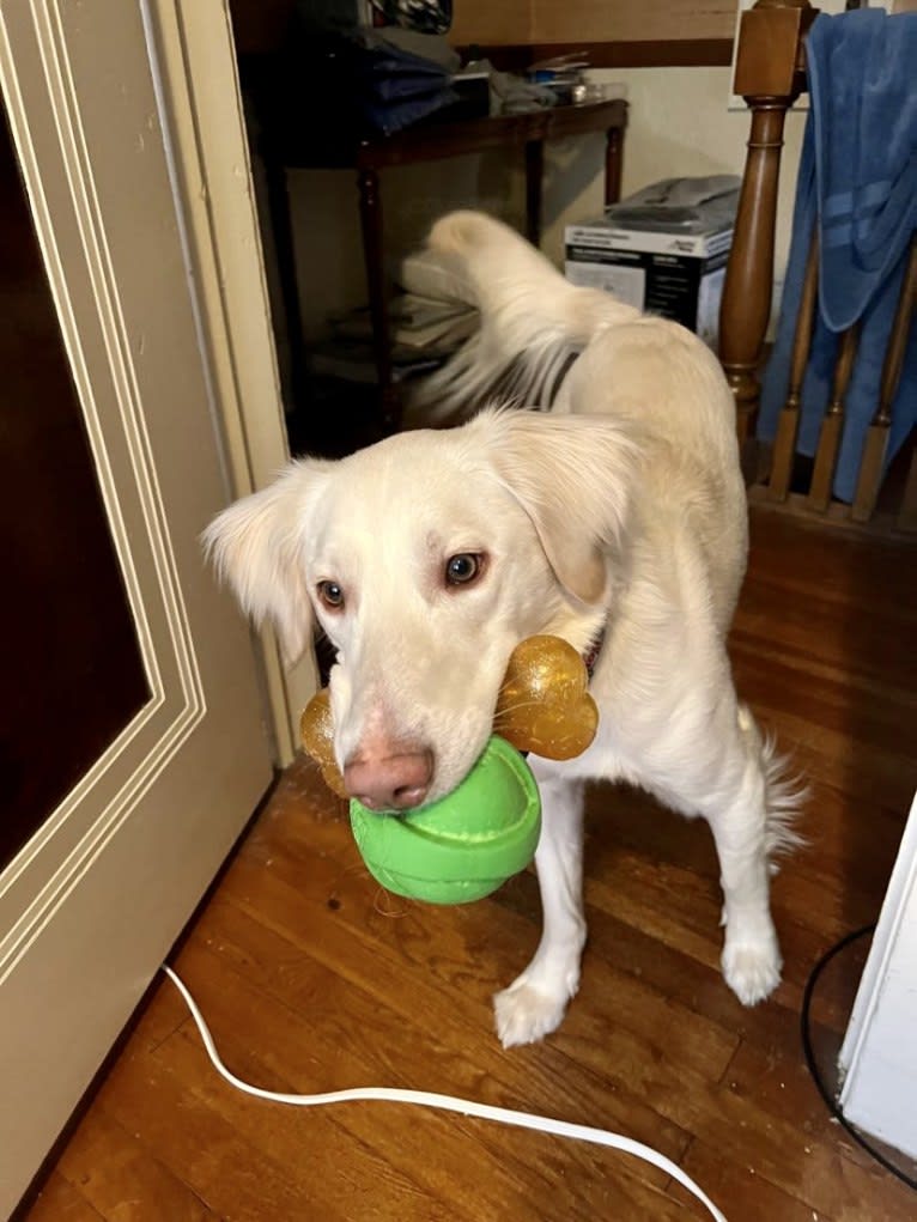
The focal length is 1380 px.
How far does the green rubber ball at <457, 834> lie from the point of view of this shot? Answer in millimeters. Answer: Roughly 850 millimeters
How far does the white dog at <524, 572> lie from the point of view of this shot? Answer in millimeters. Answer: Roughly 938 millimeters
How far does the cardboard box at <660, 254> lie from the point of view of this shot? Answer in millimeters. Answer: Roughly 2179 millimeters
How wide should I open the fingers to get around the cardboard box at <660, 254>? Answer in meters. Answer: Roughly 0.257 meters
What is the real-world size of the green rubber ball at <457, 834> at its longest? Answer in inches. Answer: Roughly 4.5 inches
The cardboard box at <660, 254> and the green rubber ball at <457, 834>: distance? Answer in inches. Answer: Roughly 60.5 inches
